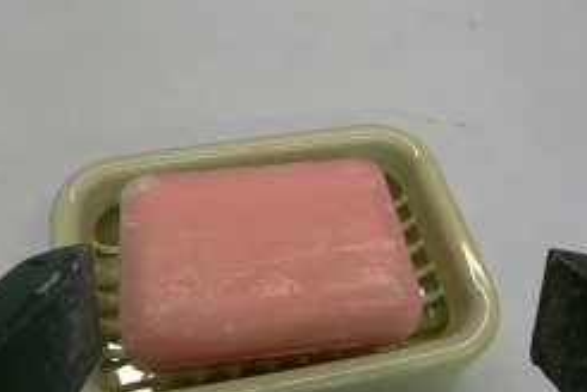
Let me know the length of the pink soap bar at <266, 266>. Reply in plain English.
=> I'd put the pink soap bar at <266, 266> at 74mm.
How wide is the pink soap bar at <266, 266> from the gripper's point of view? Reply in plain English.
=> 52mm or so.
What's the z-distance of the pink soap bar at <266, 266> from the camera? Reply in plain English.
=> About 132mm.
